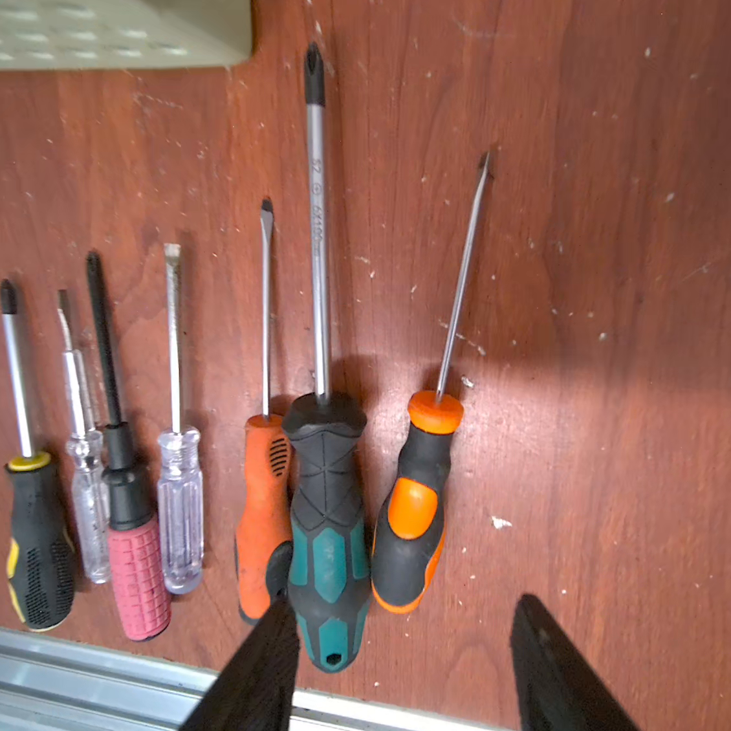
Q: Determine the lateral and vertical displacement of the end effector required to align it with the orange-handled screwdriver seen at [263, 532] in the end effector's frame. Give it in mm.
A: To line the gripper up with the orange-handled screwdriver seen at [263, 532] in its own frame, it should move 60 mm to the left and 38 mm down.
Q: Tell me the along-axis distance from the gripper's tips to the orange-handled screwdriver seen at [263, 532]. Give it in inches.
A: Roughly 2.5 in.
